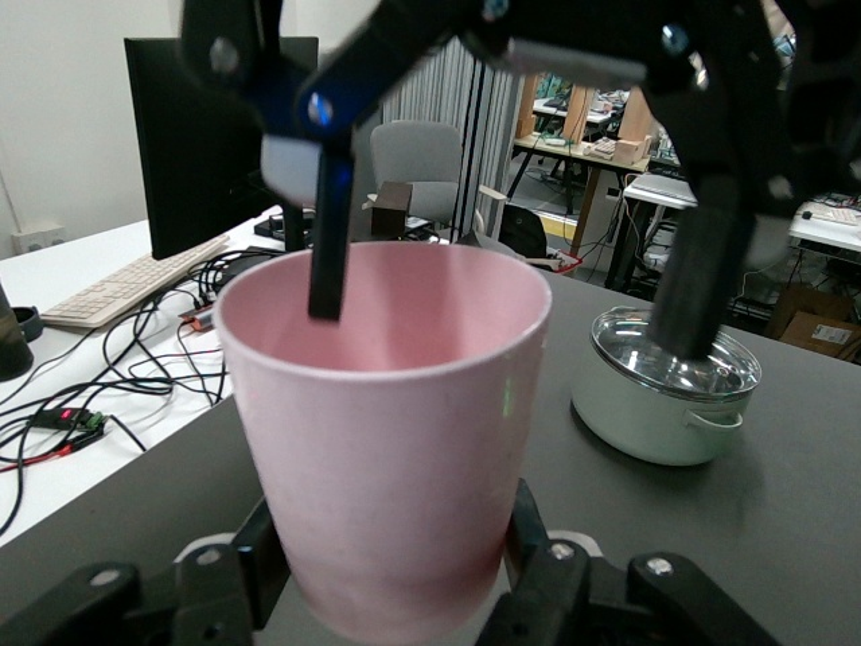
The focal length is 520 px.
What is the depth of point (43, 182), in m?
2.018
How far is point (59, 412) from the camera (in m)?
0.710
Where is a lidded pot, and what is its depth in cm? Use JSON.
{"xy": [666, 390], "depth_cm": 67.2}
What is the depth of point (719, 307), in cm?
13.2
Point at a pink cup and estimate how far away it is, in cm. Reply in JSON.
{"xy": [392, 446], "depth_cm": 8.8}
